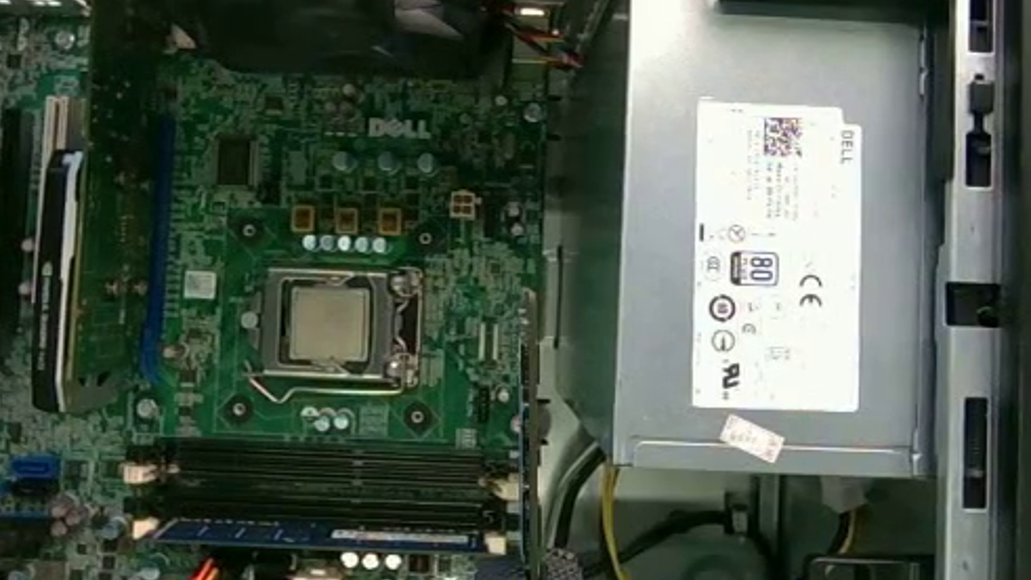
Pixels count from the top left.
In reality, the CPU socket at (332, 324) is 1.8 in wide.
The overall length of the CPU socket at (332, 324) works out to 2.6 in.
